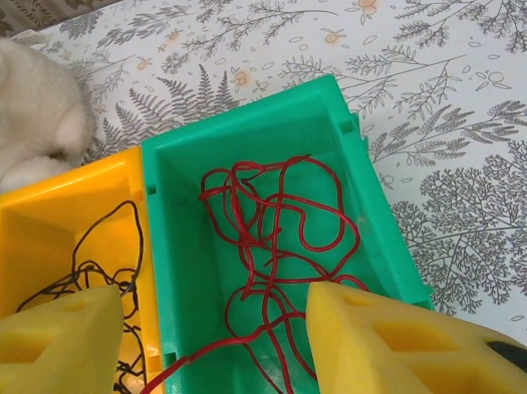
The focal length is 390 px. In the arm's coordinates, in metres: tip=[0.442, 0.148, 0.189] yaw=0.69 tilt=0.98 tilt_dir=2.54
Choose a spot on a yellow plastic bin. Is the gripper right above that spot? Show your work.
Yellow plastic bin: pixel (38, 223)
Going straight down, the gripper lands at: (321, 334)
Offset right in the picture ≈ -0.189 m
Offset up in the picture ≈ 0.081 m
Picture right, in the arm's axes = (cos(yaw), sin(yaw)) = (cos(0.69), sin(0.69)) = (0.771, 0.637)
Picture up, in the arm's axes = (-sin(yaw), cos(yaw)) = (-0.637, 0.771)
Move = offset right × picture right + offset up × picture up = -0.189 × (0.771, 0.637) + 0.081 × (-0.637, 0.771) = (-0.197, -0.058) m
New position = tip + move = (0.442, 0.148) + (-0.197, -0.058) = (0.245, 0.090) m
Distance to move = √((-0.197)² + (-0.058)²) = 0.205 m
Lined up (within 0.02 m)? 0.205 ≥ 0.02, so no
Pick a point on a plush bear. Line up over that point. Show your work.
Plush bear: pixel (7, 123)
Going straight down, the gripper lands at: (321, 334)
Offset right in the picture ≈ -0.186 m
Offset up in the picture ≈ 0.141 m
Picture right, in the arm's axes = (cos(yaw), sin(yaw)) = (cos(0.69), sin(0.69)) = (0.771, 0.637)
Picture up, in the arm's axes = (-sin(yaw), cos(yaw)) = (-0.637, 0.771)
Move = offset right × picture right + offset up × picture up = -0.186 × (0.771, 0.637) + 0.141 × (-0.637, 0.771) = (-0.233, -0.010) m
New position = tip + move = (0.442, 0.148) + (-0.233, -0.010) = (0.209, 0.138) m
Distance to move = √((-0.233)² + (-0.010)²) = 0.233 m
Lined up to begin with (within 0.02 m)? 0.233 ≥ 0.02, so no
